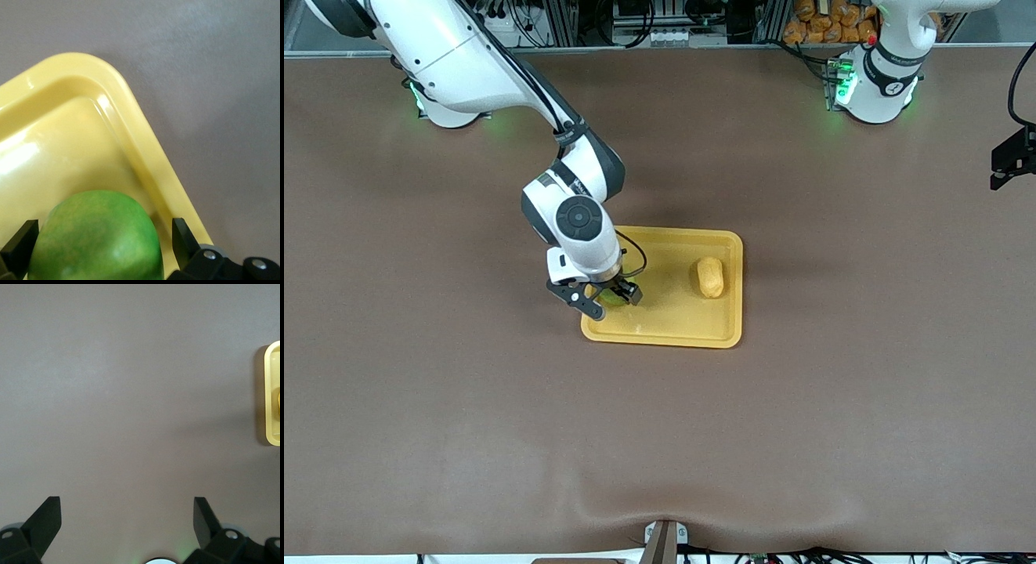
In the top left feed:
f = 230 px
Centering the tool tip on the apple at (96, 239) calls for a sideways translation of 1 millimetre left.
